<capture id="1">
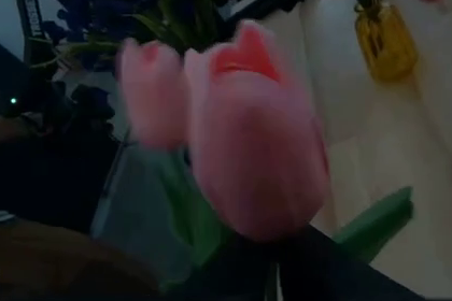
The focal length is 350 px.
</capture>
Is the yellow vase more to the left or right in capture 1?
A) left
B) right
B
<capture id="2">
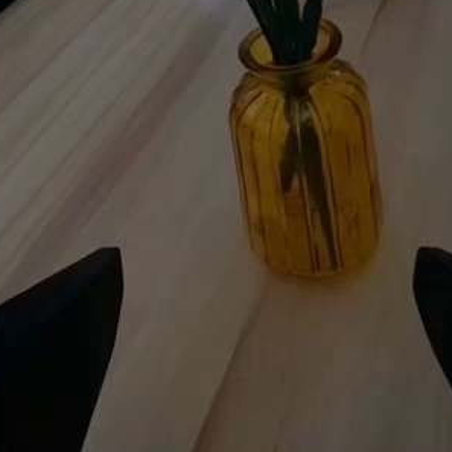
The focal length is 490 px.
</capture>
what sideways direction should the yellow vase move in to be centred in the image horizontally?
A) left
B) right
A
